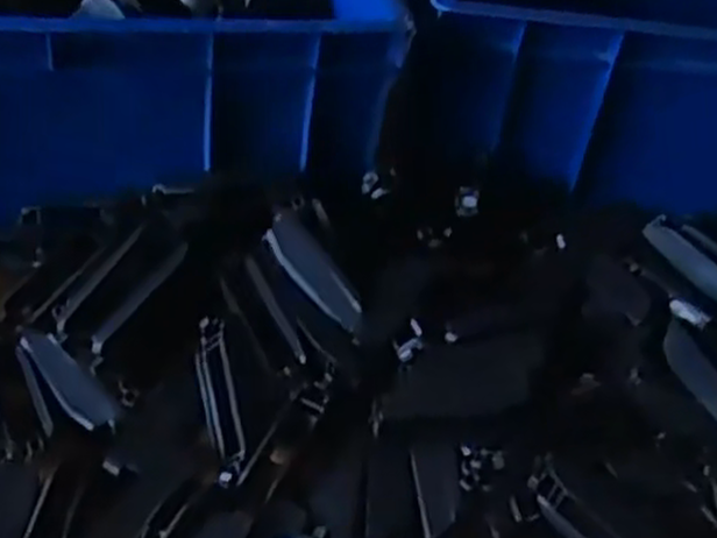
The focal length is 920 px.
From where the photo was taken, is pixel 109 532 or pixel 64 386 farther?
pixel 64 386

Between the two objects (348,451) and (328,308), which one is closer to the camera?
(348,451)

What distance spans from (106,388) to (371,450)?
0.376ft

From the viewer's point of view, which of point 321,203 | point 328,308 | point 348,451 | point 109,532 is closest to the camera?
point 109,532

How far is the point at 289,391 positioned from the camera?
0.382 m

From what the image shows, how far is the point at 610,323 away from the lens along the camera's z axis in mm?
447

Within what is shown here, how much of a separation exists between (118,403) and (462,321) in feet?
0.506

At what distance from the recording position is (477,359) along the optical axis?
0.400 meters

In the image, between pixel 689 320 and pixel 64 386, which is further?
pixel 689 320

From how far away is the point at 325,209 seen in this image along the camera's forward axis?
0.462 metres

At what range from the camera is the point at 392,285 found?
424 mm

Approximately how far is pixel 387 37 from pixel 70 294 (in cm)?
19.2

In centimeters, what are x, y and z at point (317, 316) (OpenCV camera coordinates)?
(-1.8, 2.1, 40.8)

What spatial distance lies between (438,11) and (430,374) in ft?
0.610

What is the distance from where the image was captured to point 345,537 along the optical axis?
343 millimetres

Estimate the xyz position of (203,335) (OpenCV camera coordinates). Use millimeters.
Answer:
(-69, 30, 401)

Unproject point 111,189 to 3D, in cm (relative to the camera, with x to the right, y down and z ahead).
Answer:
(-13.0, -4.2, 47.5)

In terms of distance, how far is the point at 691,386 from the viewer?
402 millimetres

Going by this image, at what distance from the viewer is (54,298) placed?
42.3 centimetres

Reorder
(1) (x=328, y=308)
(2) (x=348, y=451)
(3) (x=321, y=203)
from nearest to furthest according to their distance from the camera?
(2) (x=348, y=451) → (1) (x=328, y=308) → (3) (x=321, y=203)

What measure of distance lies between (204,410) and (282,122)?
157 mm

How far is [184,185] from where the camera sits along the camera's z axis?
1.510 feet

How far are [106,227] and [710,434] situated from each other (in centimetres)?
29.2
